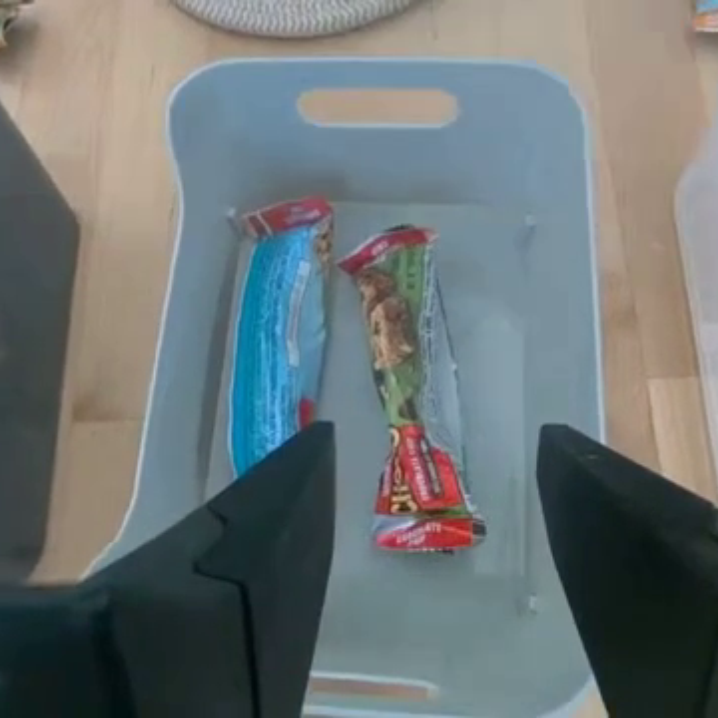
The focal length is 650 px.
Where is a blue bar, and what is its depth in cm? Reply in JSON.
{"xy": [280, 340], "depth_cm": 24.3}
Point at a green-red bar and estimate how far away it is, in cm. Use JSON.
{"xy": [407, 389], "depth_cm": 22.8}
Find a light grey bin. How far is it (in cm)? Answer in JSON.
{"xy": [387, 120], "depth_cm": 26.6}
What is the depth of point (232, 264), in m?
0.273
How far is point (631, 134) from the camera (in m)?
0.295
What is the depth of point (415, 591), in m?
0.232
